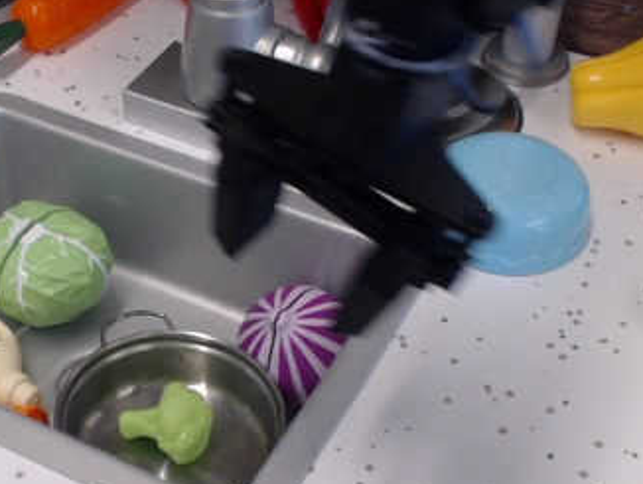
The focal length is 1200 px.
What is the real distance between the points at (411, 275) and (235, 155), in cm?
6.9
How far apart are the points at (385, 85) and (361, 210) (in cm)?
5.2
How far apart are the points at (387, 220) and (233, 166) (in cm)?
5.3
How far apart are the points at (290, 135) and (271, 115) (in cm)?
1.1
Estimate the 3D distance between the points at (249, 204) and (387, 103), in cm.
7.6
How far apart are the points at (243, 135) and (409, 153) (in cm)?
5.3
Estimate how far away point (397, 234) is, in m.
0.37
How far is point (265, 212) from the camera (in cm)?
42.2
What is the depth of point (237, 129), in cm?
38.2
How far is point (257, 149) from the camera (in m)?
0.38
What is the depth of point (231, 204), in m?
0.40
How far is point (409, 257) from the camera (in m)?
0.36
